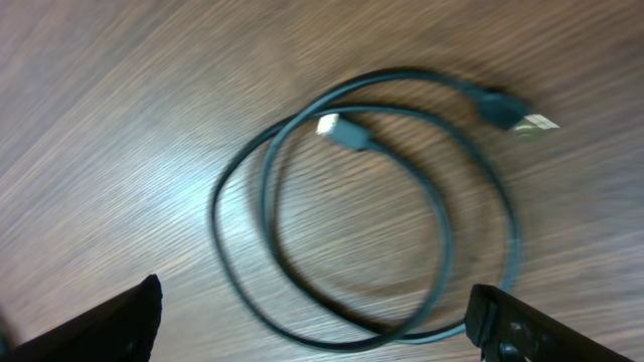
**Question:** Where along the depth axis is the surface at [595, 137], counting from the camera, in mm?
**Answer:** 142mm

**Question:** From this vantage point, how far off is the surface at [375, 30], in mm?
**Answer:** 165mm

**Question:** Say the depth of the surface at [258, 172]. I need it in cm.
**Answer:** 20.2cm

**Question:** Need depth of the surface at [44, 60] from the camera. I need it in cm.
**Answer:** 24.8cm

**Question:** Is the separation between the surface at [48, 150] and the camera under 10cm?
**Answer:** no

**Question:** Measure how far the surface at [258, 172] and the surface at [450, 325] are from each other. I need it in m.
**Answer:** 0.141m

